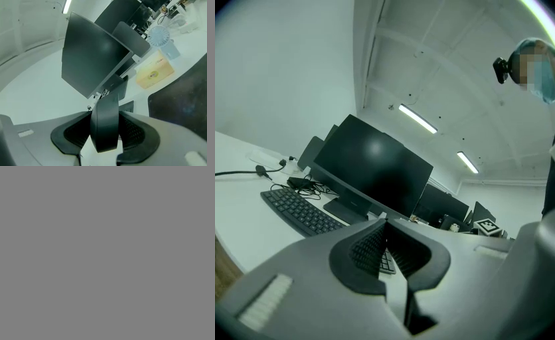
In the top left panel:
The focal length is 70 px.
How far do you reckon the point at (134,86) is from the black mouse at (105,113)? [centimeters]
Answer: 27.5 cm
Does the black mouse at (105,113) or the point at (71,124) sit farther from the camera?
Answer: The black mouse at (105,113)
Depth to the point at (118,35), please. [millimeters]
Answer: 355 mm
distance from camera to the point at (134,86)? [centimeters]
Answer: 31.9 cm
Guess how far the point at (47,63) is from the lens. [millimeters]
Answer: 1733 mm
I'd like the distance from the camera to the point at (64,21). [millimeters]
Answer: 2112 mm
